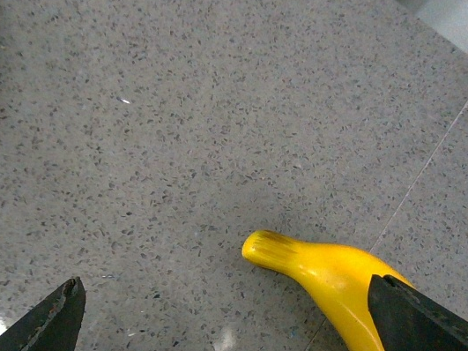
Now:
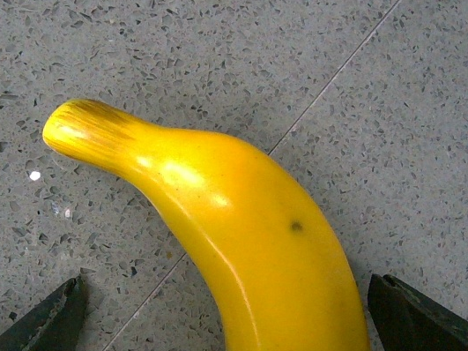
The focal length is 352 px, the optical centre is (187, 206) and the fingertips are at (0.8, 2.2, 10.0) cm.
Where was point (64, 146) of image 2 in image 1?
[258, 259]
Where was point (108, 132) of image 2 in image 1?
[282, 249]
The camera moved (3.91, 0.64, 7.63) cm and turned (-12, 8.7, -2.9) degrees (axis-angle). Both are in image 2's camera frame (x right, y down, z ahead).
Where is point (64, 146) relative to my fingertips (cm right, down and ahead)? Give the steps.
Same point in image 1: (258, 259)
Lens distortion: small
Corrected for the turn = (258, 259) rotated by (12, -8.7, 2.9) degrees = (202, 187)
Shift in x = 202 − 64 = 138 px
Pixels from centre = 202 − 187 = 15 px
Depth = (focal length × move right − pixels from centre × move ahead) / shift = (352 × 3.91 − 15 × 7.63) / 138 = (1376.32 − 114.45) / 138 = 1261.87 / 138 = 9.1 cm
Right of the camera = (x − centre x) × depth / focal length = (64 − 187) × 9.1 / 352 = -3.2 cm
Down from the camera = (y − centre y) × depth / focal length = (146 − 206) × 9.1 / 352 = -1.6 cm
From the fingertips = (right, down, depth) − fingertips = (-3.2, -1.6, 9.1) − (0.8, 2.2, 10.0) = (-4.0, -3.8, -0.9) cm
Between the fingers? no
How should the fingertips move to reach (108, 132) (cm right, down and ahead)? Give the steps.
Same point in image 1: (282, 249)
Lens distortion: small
Corrected for the turn = (282, 249) rotated by (12, -8.7, 2.9) degrees = (226, 178)
Shift in x = 226 − 108 = 118 px
Pixels from centre = 226 − 187 = 39 px
Depth = (focal length × move right − pixels from centre × move ahead) / shift = (352 × 3.91 − 39 × 7.63) / 118 = (1376.32 − 297.57) / 118 = 1078.75 / 118 = 9.1 cm
Right of the camera = (x − centre x) × depth / focal length = (108 − 187) × 9.1 / 352 = -2.0 cm
Down from the camera = (y − centre y) × depth / focal length = (132 − 206) × 9.1 / 352 = -1.9 cm
From the fingertips = (right, down, depth) − fingertips = (-2.0, -1.9, 9.1) − (0.8, 2.2, 10.0) = (-2.8, -4.1, -0.9) cm
Between the fingers? no
